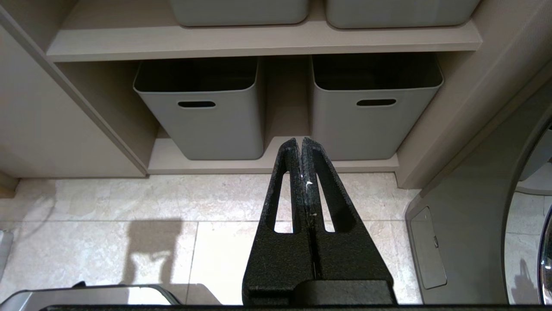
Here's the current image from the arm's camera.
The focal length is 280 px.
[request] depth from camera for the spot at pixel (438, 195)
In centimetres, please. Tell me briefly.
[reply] About 57.6 cm from the camera.
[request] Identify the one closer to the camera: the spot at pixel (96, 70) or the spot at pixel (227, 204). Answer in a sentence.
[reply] The spot at pixel (96, 70) is nearer the lens.
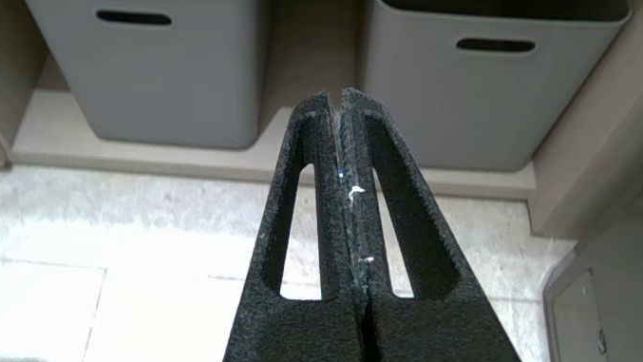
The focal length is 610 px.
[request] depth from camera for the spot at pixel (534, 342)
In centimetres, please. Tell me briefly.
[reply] About 79.3 cm from the camera.
